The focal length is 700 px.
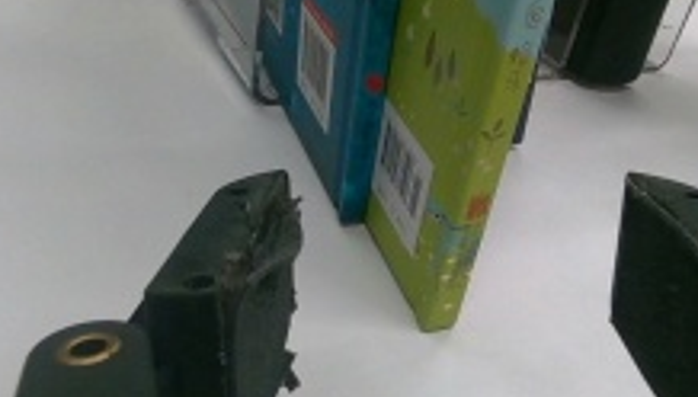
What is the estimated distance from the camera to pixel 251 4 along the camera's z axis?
26.4 cm

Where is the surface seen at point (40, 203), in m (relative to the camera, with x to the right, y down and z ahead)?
(-0.089, 0.001, 0.206)

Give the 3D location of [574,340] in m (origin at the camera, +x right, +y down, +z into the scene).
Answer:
(0.064, 0.041, 0.195)

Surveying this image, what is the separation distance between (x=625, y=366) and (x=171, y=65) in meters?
0.205

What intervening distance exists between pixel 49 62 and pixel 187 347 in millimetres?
233

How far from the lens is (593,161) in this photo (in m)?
0.279

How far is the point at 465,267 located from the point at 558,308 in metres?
0.046

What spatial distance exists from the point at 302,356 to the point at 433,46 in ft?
0.271

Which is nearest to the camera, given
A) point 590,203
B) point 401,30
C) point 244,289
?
point 244,289

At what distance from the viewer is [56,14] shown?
0.306 meters

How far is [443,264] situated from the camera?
0.175 meters

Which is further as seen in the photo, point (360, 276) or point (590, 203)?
point (590, 203)

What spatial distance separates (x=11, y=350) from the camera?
16.3 cm

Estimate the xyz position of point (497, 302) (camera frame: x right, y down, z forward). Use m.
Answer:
(0.044, 0.031, 0.203)

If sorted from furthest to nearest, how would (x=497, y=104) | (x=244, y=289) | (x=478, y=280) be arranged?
(x=478, y=280), (x=497, y=104), (x=244, y=289)

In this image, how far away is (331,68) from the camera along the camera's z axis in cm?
20.9

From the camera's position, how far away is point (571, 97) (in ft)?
1.073

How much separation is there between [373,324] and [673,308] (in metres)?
0.109

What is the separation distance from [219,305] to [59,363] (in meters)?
0.015

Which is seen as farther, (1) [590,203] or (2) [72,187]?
(1) [590,203]

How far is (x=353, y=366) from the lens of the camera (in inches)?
6.89

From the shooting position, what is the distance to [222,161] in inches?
9.35

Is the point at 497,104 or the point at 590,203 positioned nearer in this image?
the point at 497,104
